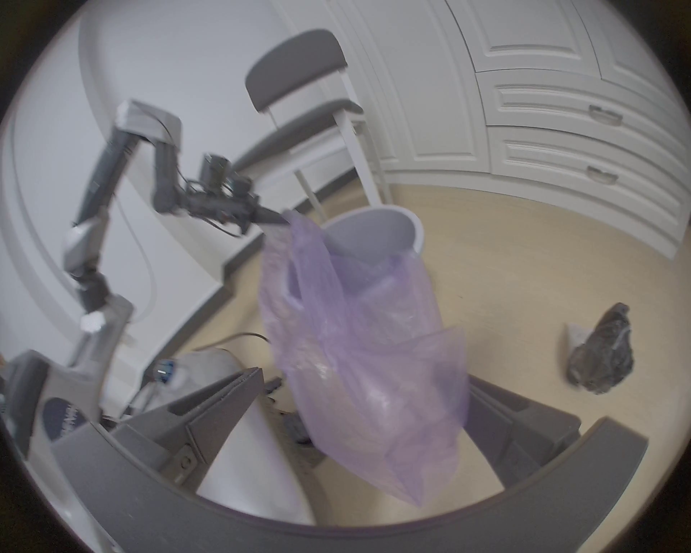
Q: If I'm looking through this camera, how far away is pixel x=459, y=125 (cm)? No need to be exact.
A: 49
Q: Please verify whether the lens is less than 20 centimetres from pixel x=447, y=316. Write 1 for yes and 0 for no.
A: 0
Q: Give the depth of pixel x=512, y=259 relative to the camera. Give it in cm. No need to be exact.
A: 38
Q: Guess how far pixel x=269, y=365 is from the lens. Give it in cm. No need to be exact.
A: 49
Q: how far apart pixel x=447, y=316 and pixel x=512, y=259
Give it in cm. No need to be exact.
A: 24
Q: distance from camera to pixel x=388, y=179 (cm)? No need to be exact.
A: 100
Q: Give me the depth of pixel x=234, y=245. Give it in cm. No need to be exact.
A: 104
